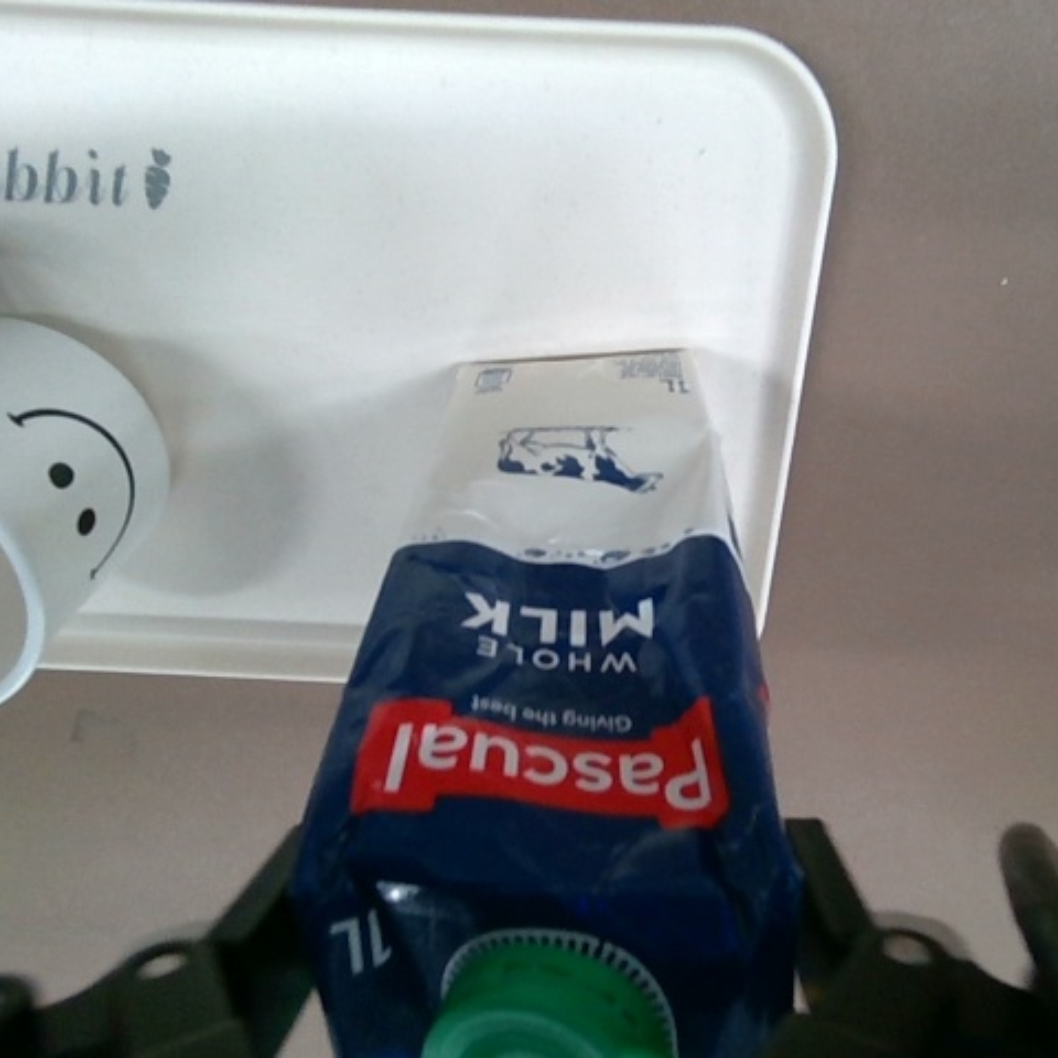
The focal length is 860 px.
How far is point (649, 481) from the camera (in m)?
0.177
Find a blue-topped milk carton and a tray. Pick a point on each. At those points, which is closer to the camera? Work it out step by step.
Blue-topped milk carton: pixel (558, 662), depth ≈ 13.0 cm
Tray: pixel (347, 265), depth ≈ 25.5 cm
Comparison: 13.0 < 25.5
Closer to the camera: blue-topped milk carton
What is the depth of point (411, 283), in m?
0.257
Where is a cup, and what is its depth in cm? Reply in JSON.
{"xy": [16, 508], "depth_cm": 20.5}
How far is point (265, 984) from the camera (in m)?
0.119
